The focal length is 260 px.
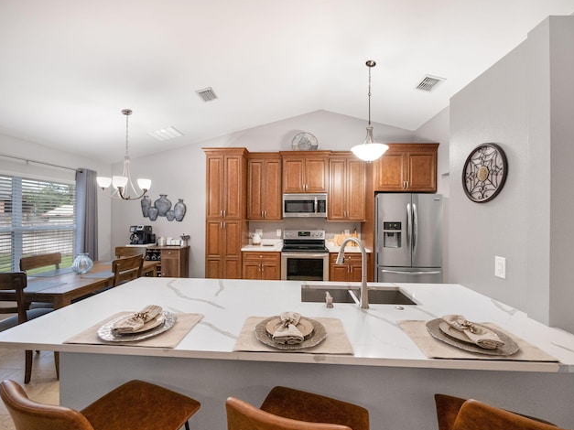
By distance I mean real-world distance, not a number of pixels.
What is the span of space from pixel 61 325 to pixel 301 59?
2991 millimetres

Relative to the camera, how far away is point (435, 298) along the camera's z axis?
1569mm

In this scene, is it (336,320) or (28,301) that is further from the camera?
(28,301)

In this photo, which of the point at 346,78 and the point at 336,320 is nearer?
the point at 336,320

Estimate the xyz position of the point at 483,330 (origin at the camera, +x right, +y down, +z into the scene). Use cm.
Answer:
(79, 47, 103)

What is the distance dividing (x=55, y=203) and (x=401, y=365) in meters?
4.76

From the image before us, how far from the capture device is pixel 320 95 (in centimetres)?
389

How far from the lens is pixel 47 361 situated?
233 centimetres

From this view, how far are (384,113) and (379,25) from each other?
1918 mm

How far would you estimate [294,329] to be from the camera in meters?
1.01

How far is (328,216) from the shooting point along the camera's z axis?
4062 millimetres

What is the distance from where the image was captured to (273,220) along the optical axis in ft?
13.6

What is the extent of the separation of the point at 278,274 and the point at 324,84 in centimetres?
276

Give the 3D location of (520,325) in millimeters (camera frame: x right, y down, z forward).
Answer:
(1082, 512, 1192)

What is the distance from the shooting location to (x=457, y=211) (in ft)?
6.17

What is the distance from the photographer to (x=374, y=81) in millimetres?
3196

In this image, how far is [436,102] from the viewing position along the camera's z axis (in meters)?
3.35

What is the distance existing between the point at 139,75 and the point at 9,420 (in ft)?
9.38

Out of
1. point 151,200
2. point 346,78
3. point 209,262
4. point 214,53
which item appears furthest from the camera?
point 151,200

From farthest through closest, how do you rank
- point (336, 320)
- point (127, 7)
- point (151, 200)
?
point (151, 200) > point (127, 7) > point (336, 320)

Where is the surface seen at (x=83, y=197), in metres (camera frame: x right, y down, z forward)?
(-3.19, -0.28, 4.00)

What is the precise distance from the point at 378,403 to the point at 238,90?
10.9ft

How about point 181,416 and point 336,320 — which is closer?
point 181,416
